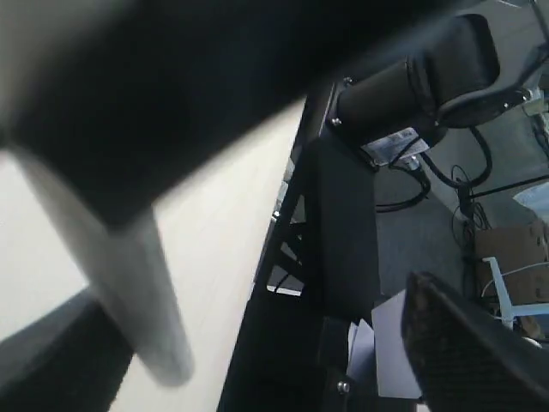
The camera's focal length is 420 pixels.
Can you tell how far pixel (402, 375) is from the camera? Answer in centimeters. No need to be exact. 35 cm
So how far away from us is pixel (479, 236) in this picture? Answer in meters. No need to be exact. 2.69 m
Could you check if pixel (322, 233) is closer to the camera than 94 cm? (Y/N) Y
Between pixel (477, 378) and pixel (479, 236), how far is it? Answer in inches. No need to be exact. 114 in
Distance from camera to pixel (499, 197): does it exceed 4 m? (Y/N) N
